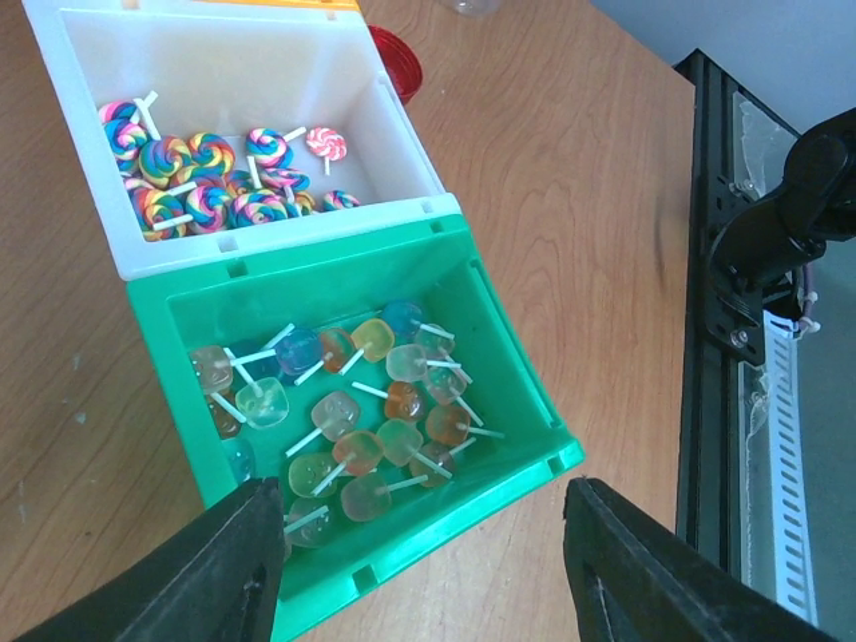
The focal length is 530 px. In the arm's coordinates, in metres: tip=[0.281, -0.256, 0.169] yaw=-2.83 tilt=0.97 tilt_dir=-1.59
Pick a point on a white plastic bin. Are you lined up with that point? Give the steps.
White plastic bin: at (233, 70)
Going straight down, the gripper lands at: (270, 550)
Gap right in the image ≈ -0.055 m
Gap up in the image ≈ 0.209 m
Image right, in the arm's axes = (cos(yaw), sin(yaw)) = (cos(-2.83), sin(-2.83)) = (-0.952, -0.307)
Image up, in the arm's axes = (-sin(yaw), cos(yaw)) = (0.307, -0.952)
Move = gap right × image right + gap up × image up = -0.055 × (-0.952, -0.307) + 0.209 × (0.307, -0.952) = (0.117, -0.182) m
Goal = tip + move = (0.281, -0.256) + (0.117, -0.182) = (0.398, -0.438) m
Distance to move = √(0.117² + (-0.182)²) = 0.216 m
Lined up (within 0.02 m)? 0.216 ≥ 0.02, so no
